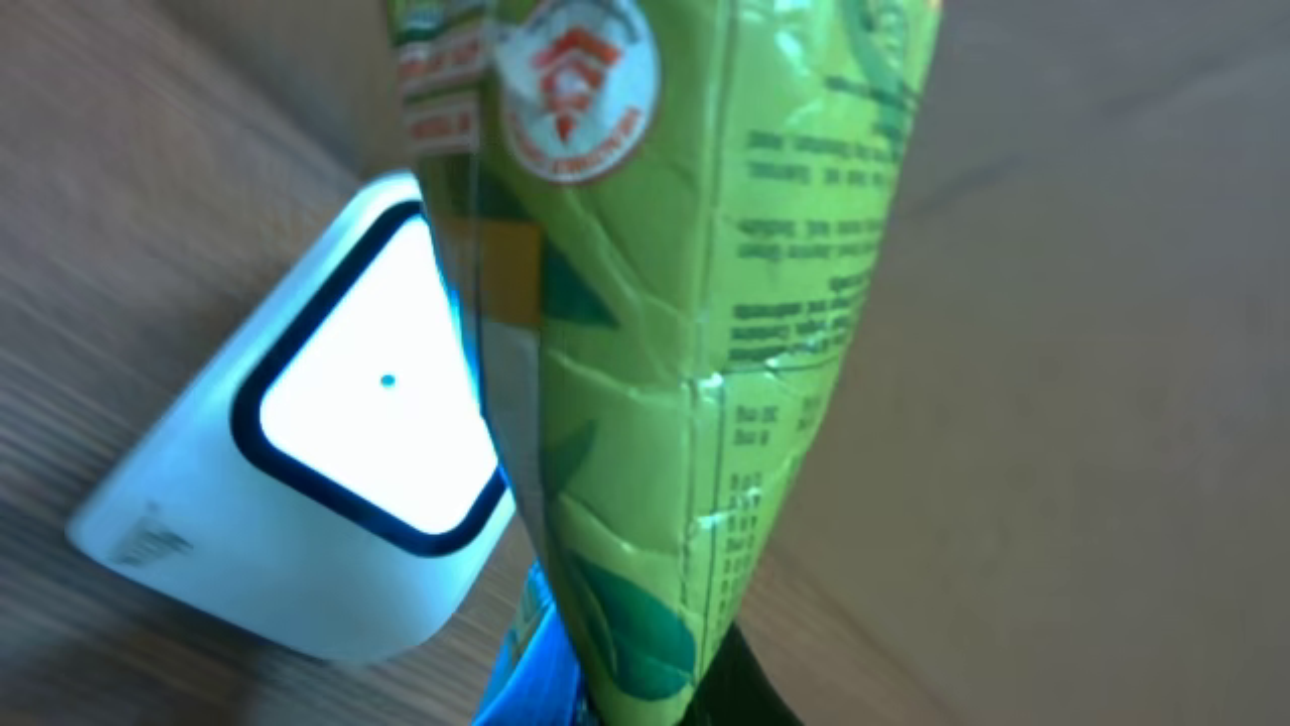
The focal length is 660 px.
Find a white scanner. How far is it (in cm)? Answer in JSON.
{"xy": [307, 507], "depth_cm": 16.5}
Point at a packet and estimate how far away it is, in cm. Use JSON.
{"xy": [660, 140], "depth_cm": 5.3}
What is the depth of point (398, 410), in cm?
18.0
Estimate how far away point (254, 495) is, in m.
0.16
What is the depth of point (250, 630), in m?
0.19
